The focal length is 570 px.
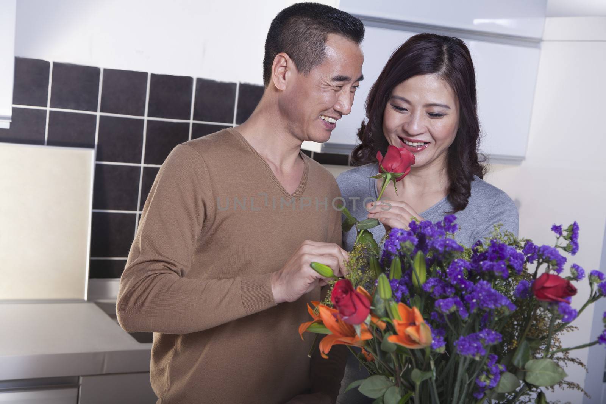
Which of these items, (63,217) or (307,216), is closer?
(307,216)

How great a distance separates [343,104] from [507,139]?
1195 mm

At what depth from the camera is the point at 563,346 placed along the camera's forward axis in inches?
76.4

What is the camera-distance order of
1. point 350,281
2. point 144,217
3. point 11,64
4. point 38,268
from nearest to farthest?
point 350,281
point 144,217
point 11,64
point 38,268

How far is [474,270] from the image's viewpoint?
59cm

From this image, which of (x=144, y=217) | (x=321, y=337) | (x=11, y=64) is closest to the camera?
(x=144, y=217)

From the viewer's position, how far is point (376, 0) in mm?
1724

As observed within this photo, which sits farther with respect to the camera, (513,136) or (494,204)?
(513,136)

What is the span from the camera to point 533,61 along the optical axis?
200 centimetres

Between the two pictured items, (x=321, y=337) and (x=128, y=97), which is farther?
(x=128, y=97)

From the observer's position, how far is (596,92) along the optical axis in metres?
1.86

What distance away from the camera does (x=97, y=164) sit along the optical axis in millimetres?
1979

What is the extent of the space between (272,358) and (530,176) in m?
1.43

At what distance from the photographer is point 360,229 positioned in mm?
819

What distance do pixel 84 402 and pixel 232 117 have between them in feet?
3.54

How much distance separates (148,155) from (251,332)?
1.19 meters

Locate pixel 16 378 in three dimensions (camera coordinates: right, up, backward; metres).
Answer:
(-0.73, -0.45, -1.45)

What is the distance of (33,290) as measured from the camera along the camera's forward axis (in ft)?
6.08

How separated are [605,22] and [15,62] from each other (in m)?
1.90

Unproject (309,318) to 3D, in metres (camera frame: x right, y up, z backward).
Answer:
(0.01, -0.23, -1.14)

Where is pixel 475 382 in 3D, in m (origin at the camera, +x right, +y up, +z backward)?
(0.18, -0.19, -0.59)

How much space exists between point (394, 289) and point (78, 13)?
1708mm

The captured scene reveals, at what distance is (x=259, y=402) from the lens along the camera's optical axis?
102 centimetres
